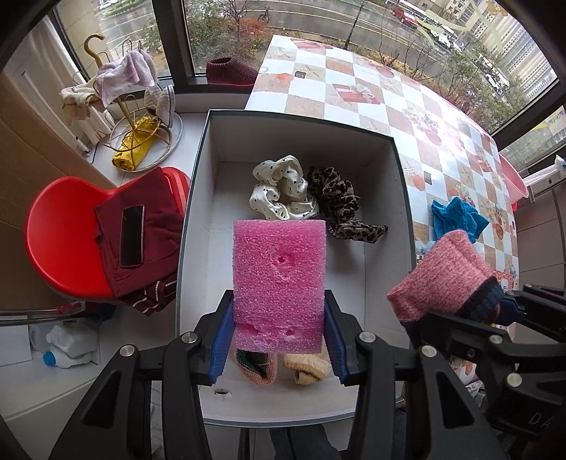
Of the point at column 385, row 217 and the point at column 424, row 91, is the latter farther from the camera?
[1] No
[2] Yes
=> 2
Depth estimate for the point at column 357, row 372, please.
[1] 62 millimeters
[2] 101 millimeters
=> 1
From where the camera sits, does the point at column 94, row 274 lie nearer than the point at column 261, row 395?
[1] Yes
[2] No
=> 2
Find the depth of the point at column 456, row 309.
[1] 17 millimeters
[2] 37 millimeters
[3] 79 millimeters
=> 3
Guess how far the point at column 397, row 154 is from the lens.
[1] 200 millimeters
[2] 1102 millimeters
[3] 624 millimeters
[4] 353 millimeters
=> 1
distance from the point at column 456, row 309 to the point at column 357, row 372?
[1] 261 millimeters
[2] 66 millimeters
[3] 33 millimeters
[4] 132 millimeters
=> 2
